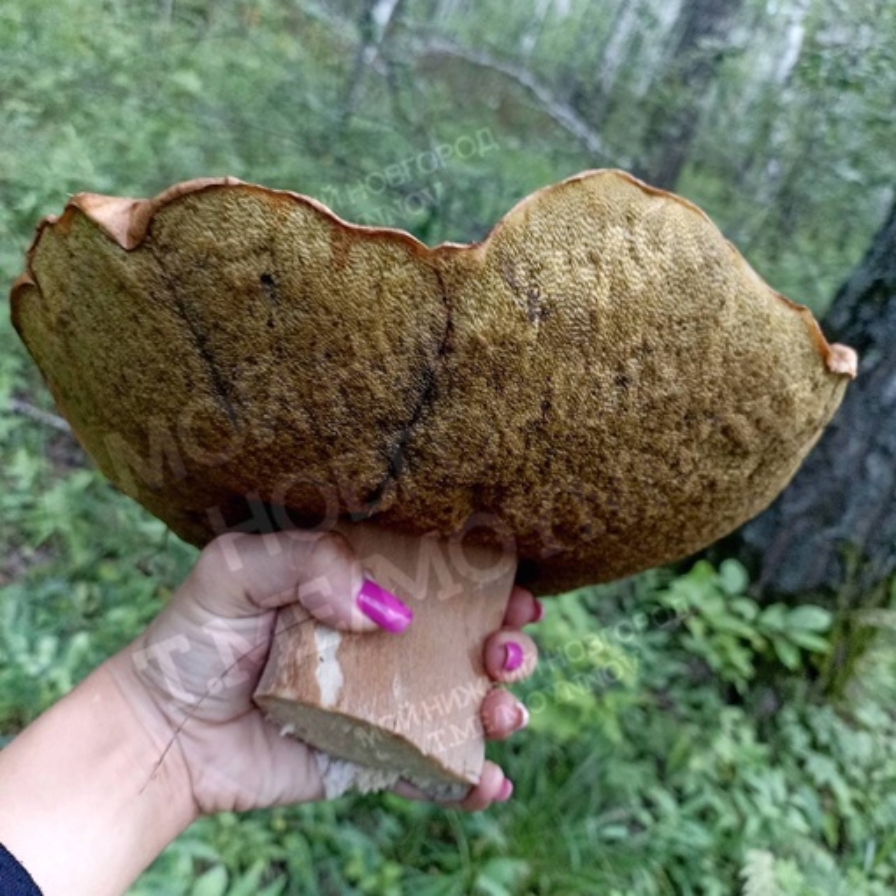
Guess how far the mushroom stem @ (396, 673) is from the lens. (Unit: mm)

380mm.

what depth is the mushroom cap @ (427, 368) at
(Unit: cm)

29.7cm.

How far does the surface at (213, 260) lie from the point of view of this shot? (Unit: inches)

11.1in.

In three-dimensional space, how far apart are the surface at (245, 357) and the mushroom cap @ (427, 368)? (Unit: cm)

5.0cm.

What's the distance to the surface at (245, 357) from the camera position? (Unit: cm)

30.0cm.

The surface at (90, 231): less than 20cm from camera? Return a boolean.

False

